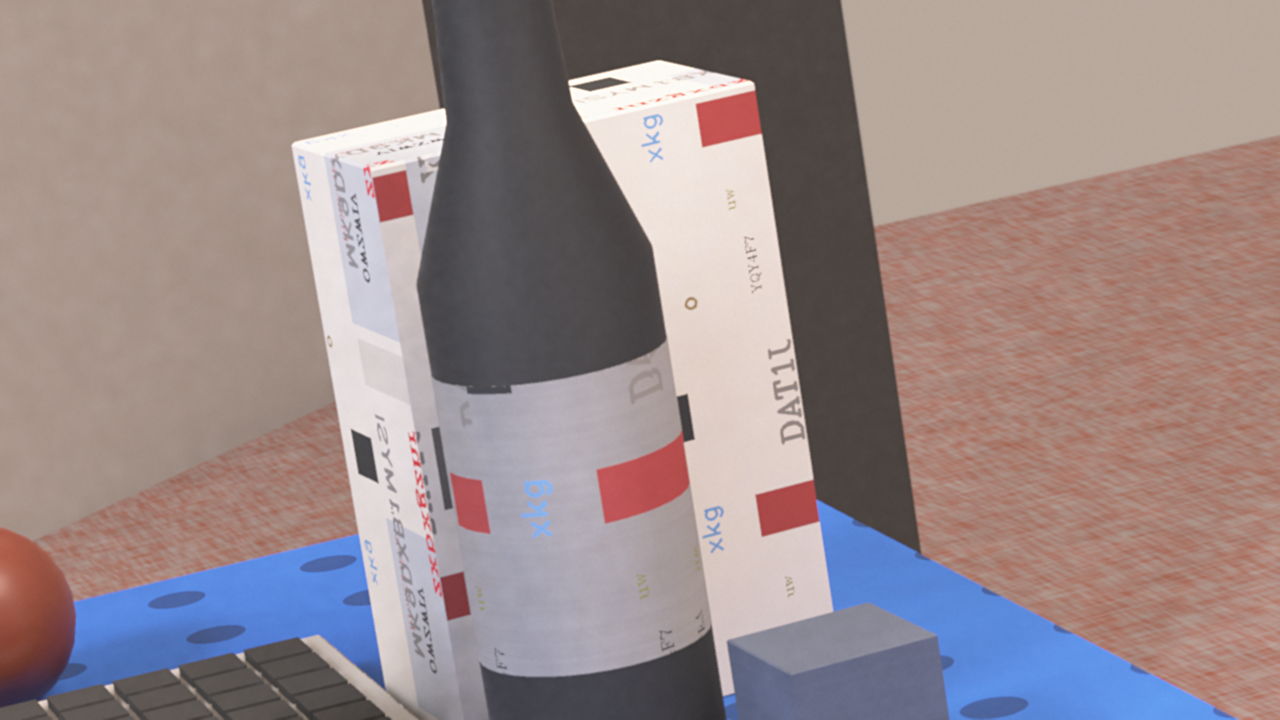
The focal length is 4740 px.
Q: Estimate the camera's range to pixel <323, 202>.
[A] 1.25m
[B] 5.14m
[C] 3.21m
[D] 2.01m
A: [A] 1.25m
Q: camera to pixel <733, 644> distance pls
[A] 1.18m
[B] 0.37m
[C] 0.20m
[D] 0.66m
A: [A] 1.18m
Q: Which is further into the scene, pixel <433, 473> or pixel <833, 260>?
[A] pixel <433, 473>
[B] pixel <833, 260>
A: [B] pixel <833, 260>
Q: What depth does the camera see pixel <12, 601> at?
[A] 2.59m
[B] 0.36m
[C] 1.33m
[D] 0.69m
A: [C] 1.33m
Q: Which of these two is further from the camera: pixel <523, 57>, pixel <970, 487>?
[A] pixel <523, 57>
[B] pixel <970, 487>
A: [B] pixel <970, 487>
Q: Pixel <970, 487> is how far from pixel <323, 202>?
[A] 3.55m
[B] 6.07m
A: [A] 3.55m
